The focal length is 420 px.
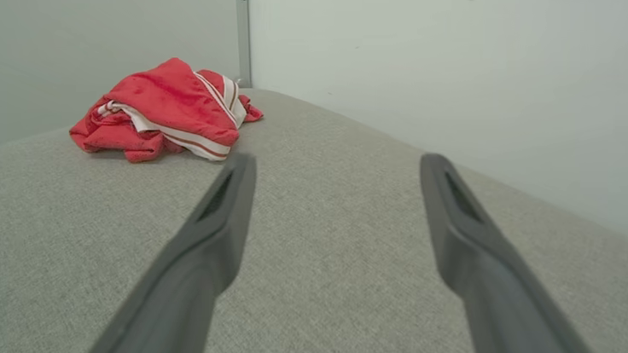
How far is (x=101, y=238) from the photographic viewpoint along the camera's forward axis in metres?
0.330

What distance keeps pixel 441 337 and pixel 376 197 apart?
154mm

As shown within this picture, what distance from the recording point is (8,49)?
0.686 m

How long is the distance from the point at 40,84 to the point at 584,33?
0.864 meters

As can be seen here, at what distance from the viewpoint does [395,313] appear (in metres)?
0.272

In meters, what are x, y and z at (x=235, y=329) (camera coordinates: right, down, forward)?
(-0.048, 0.093, 0.261)

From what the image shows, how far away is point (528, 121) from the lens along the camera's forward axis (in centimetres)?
57.4

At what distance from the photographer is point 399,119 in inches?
29.04

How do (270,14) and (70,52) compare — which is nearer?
(70,52)

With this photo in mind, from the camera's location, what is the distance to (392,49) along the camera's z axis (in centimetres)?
70.5

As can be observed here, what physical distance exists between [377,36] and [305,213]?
18.58 inches

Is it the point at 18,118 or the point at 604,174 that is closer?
the point at 604,174

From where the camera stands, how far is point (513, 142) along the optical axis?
0.601m

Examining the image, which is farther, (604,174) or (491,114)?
(491,114)

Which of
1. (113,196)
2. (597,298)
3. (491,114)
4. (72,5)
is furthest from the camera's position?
(72,5)

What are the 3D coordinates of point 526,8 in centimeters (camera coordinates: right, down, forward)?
(28.6, -22.7, 52.6)

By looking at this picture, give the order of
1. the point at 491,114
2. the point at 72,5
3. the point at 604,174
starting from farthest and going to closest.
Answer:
the point at 72,5 > the point at 491,114 > the point at 604,174

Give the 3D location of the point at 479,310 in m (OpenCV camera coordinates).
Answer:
(0.029, 0.023, 0.072)

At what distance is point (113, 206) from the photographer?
14.27 inches

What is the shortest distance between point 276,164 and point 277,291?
0.170 m

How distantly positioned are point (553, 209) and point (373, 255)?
21.7cm

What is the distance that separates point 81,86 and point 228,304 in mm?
685

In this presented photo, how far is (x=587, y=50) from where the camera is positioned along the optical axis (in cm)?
49.3
